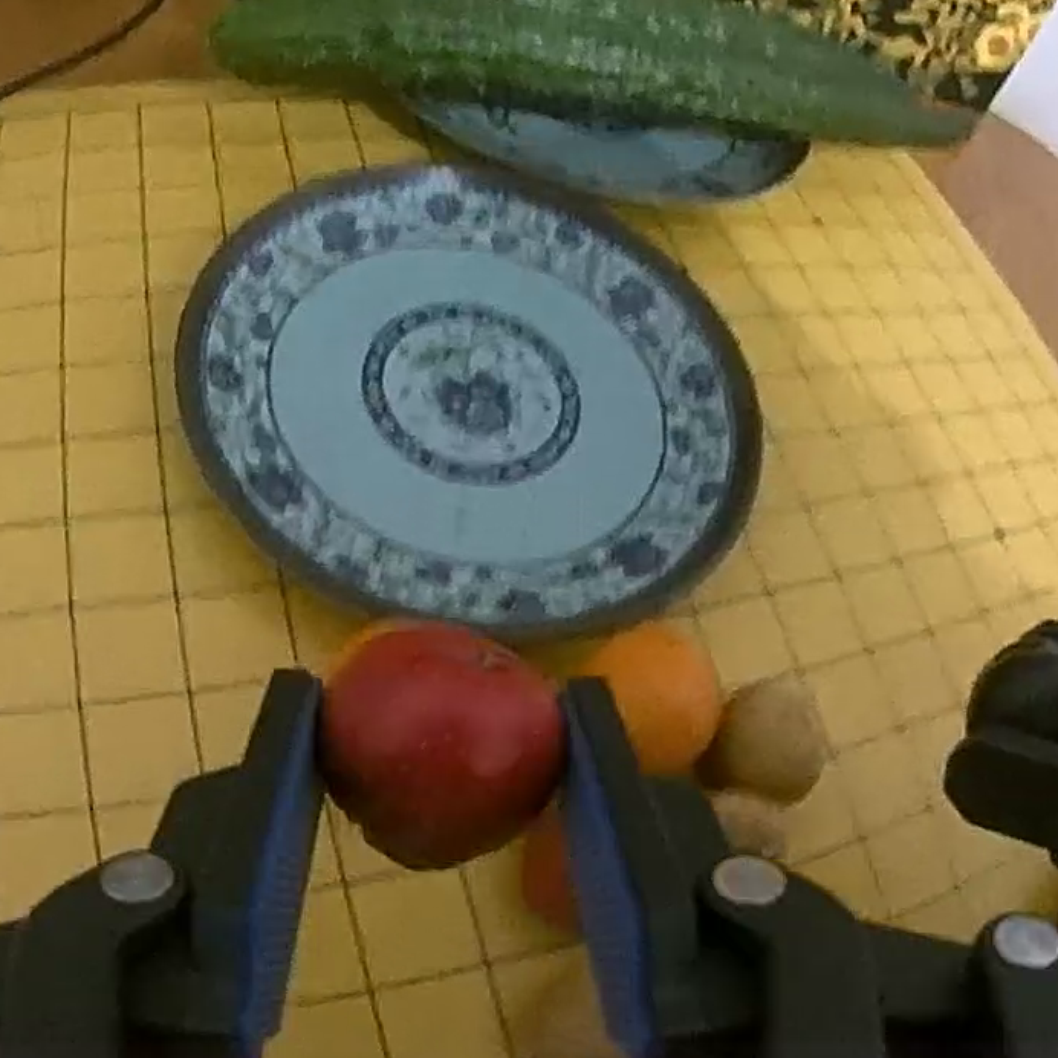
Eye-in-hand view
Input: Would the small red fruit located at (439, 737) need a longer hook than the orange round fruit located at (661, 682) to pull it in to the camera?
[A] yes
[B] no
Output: B
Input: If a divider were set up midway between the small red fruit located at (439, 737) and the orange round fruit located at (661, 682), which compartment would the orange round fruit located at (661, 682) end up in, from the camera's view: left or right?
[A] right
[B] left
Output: A
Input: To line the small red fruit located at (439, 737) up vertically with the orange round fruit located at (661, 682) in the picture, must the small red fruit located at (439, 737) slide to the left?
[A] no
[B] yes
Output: A
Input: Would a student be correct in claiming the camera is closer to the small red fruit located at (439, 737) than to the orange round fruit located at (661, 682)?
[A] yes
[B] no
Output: A
